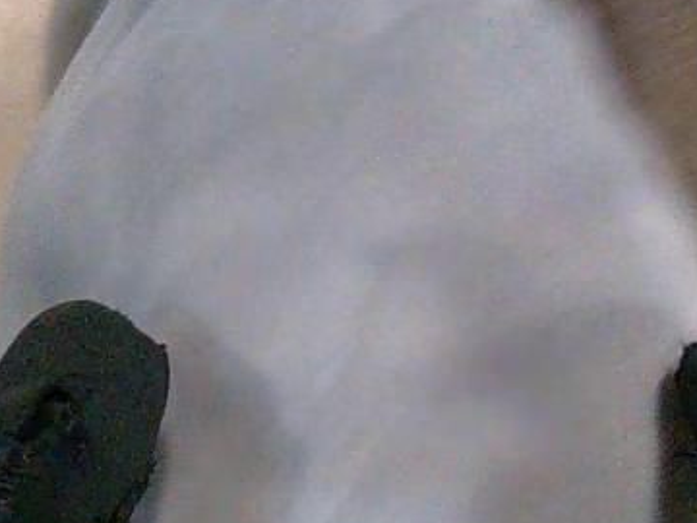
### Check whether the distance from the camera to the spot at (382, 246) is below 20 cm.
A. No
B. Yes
B

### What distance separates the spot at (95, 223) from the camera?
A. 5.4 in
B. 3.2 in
A

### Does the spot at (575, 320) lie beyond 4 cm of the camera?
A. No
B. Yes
B

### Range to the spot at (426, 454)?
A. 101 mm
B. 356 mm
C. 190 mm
A

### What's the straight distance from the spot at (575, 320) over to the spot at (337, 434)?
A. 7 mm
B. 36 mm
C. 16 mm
B

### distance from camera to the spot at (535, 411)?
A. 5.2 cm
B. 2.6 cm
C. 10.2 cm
C

